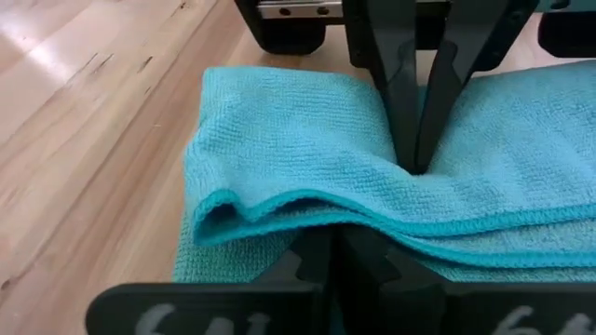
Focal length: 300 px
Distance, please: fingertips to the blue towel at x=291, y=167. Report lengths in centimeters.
My estimate: 2.5 cm.
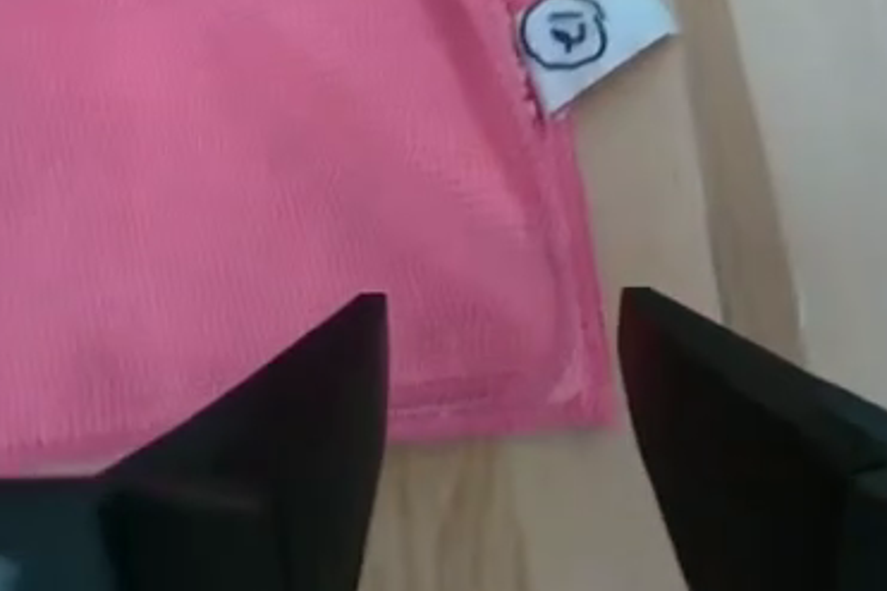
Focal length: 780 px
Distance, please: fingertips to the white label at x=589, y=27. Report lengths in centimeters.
My estimate: 7.2 cm.
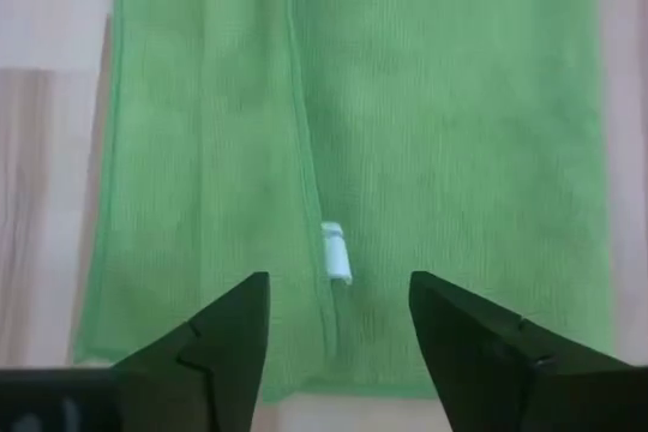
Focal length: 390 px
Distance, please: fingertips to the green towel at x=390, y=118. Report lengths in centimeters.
My estimate: 7.6 cm.
